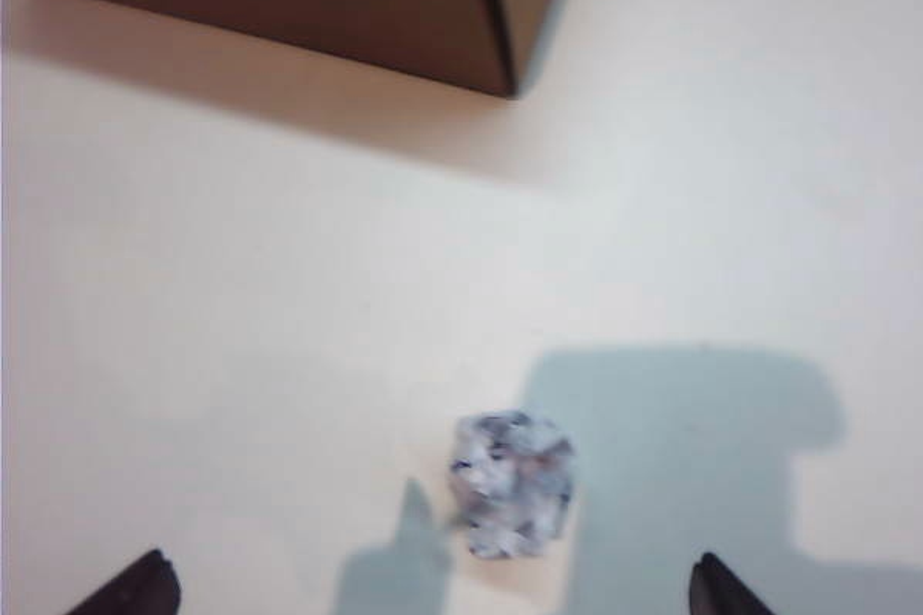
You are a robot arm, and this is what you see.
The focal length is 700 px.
Question: How far ahead of the fingertips, in the direction they point, is the box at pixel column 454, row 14? In cm, please.
Answer: 14.7

Question: Hand frame: the box's up/down offset from the tool axis? In cm, please.
Answer: 4.8 up

